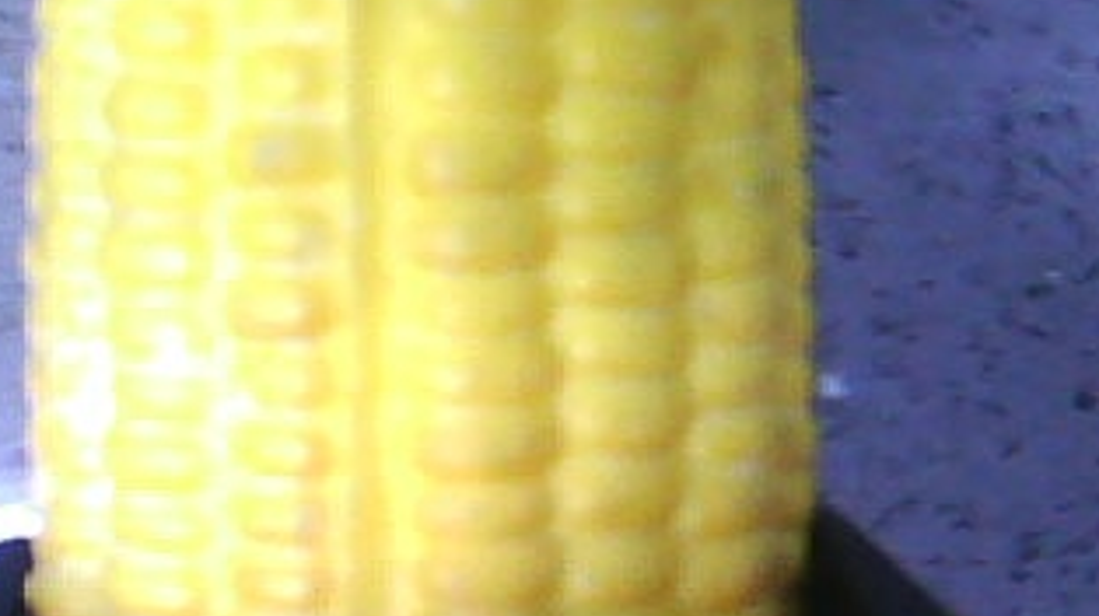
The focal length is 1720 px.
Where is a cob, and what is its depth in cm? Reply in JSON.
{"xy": [428, 264], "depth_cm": 8.8}
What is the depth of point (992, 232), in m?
0.224
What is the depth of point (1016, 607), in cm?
22.1
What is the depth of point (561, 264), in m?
0.090
